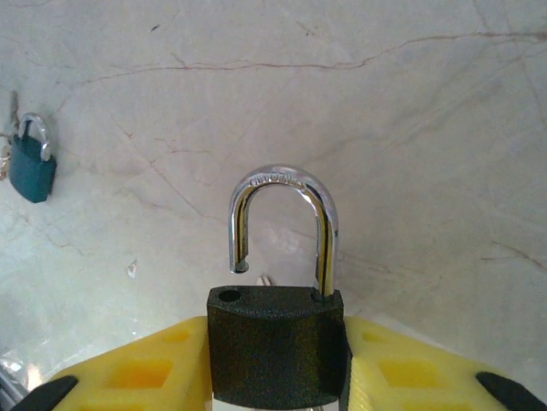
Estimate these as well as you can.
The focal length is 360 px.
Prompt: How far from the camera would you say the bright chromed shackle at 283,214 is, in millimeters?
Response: 113 millimeters

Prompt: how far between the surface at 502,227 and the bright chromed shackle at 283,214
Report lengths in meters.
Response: 0.058 meters

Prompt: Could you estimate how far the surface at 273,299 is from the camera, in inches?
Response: 3.3 inches

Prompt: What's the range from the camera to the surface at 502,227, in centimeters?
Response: 8.3 centimeters

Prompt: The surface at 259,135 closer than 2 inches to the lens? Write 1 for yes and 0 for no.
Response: 0

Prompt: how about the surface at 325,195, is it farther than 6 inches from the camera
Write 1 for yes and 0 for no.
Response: 0

